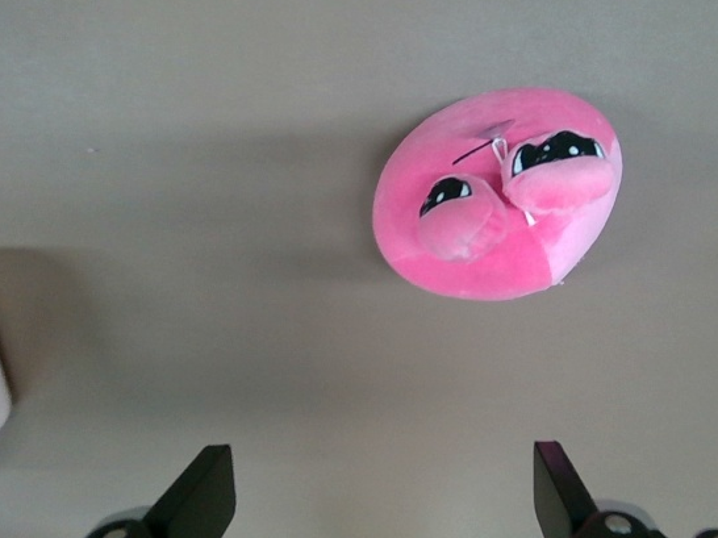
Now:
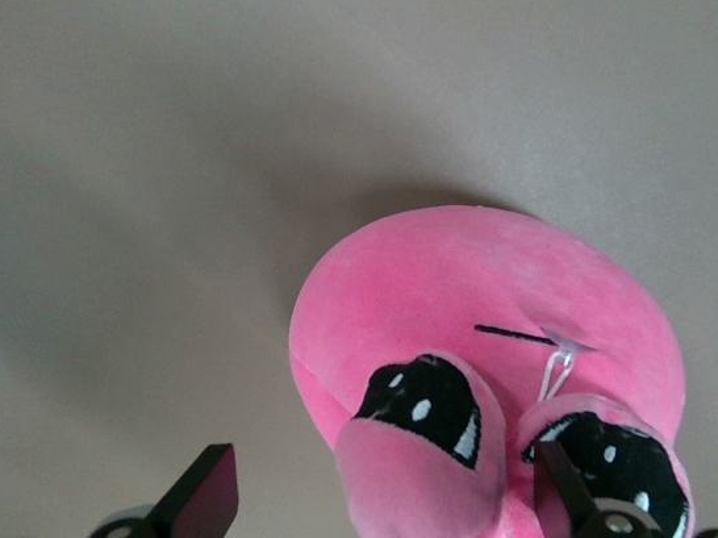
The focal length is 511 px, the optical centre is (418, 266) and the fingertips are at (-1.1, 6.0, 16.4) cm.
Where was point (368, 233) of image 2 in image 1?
[383, 175]
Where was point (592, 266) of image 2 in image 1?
[495, 97]
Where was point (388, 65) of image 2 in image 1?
[328, 95]
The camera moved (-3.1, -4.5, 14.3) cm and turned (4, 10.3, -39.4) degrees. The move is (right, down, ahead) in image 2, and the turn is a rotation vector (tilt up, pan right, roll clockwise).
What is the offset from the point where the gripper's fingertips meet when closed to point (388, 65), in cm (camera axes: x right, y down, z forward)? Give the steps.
Match in image 1: (328, 95)
Lens distortion: small
Corrected for the turn = (328, 95) rotated by (-4, -10.3, 39.4) degrees = (361, 79)
Disparity in x = 361 - 388 = -27 px
Pixels from centre = 361 - 418 = -57 px
Depth = (focal length × move right - pixels from centre × move ahead) / disparity = (511 × (-3.1) - (-57) × 14.3) / (-27) = (-1584.1 - (-815.1)) / (-27) = -769 / (-27) = 28.5 cm
Right of the camera = (x - centre x) × depth / focal length = (388 - 418) × 28.5 / 511 = -1.7 cm
Down from the camera = (y - centre y) × depth / focal length = (65 - 266) × 28.5 / 511 = -11.2 cm
From the fingertips = (right, down, depth) - fingertips = (-1.7, -11.2, 28.5) - (-1.1, 6.0, 16.4) = (-0.6, -17.2, 12.1) cm
Is that point where the fingertips would close? no
